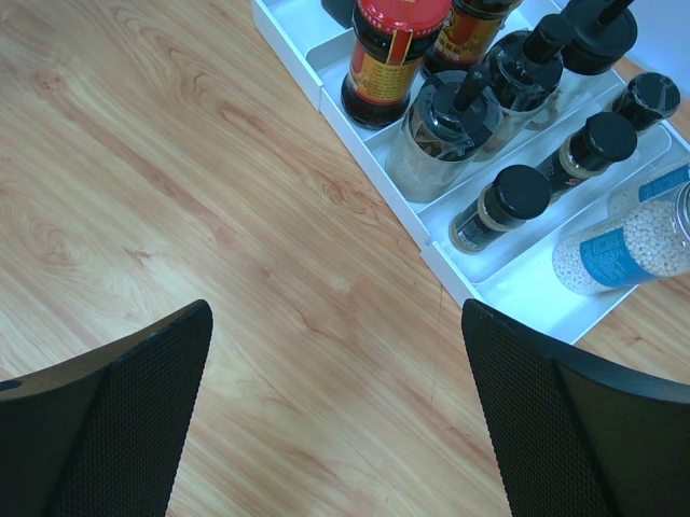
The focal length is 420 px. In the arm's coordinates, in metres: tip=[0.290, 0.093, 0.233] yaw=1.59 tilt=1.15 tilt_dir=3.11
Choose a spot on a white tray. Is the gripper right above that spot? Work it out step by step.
White tray: at (511, 275)
Spot straight below the gripper: (310, 350)
Error right in the picture ~ 0.184 m
Error up in the picture ~ 0.069 m
Picture right, in the arm's axes = (cos(yaw), sin(yaw)) = (cos(1.59), sin(1.59)) = (-0.019, 1.000)
Picture up, in the arm's axes = (-sin(yaw), cos(yaw)) = (-1.000, -0.019)
Move = error right * picture right + error up * picture up = 0.184 * (-0.019, 1.000) + 0.069 * (-1.000, -0.019) = (-0.072, 0.183) m
New position = tip + move = (0.290, 0.093) + (-0.072, 0.183) = (0.218, 0.276) m
Length of the move = sqrt((-0.072)**2 + 0.183**2) = 0.197 m
Lined up (within 0.02 m)? 0.197 >= 0.02, so no
